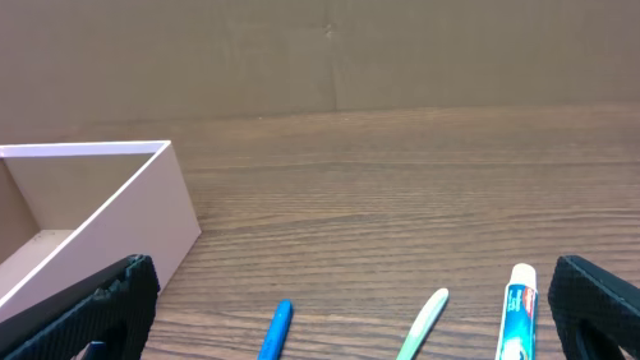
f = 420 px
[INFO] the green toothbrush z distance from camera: 291 millimeters.
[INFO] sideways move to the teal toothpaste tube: Right: 106 millimeters.
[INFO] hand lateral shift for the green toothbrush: Right: 59 millimeters.
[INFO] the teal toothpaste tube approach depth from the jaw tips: 111 millimeters.
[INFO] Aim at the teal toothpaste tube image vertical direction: Down.
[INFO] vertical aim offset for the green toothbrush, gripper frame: Down: 166 millimeters.
